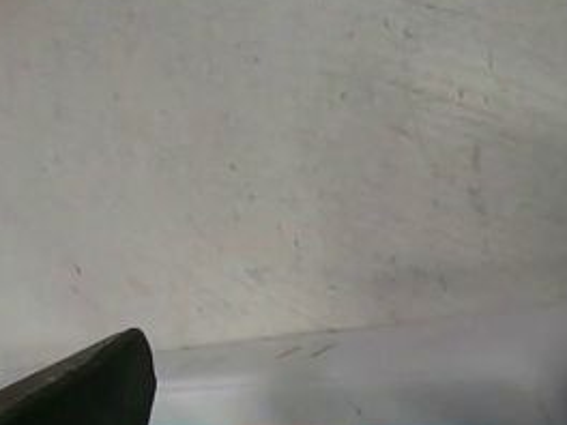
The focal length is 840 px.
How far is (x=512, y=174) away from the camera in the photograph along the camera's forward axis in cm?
15.5

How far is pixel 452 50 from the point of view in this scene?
0.158 metres

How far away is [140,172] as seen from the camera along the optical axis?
25.2cm

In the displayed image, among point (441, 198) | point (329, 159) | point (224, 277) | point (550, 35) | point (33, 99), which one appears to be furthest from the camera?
point (33, 99)

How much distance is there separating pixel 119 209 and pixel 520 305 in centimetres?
14.4

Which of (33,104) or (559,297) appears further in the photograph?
(33,104)

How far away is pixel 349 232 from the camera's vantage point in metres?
0.193

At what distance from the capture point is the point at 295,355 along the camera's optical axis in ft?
0.666

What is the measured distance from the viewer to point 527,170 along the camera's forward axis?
0.152 meters

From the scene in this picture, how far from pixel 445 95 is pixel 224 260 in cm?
9.2

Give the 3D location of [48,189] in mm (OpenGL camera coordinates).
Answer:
(-77, 7, -299)

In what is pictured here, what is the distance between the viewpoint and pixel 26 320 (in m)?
0.345

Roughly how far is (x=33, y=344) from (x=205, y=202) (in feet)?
0.485

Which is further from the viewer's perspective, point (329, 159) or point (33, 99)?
point (33, 99)

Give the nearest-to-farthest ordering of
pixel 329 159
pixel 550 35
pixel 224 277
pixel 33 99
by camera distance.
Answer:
pixel 550 35, pixel 329 159, pixel 224 277, pixel 33 99

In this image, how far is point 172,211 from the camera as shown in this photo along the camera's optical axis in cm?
24.6

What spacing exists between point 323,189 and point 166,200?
2.59 inches

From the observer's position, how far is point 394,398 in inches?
6.54

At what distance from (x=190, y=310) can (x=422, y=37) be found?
0.122 metres

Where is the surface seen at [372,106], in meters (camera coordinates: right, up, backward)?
(0.019, 0.022, -0.178)

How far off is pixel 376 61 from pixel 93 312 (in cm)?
16.6

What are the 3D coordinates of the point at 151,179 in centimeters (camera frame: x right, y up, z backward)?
(-3.6, 0.9, -24.9)

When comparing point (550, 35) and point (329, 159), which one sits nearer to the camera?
point (550, 35)
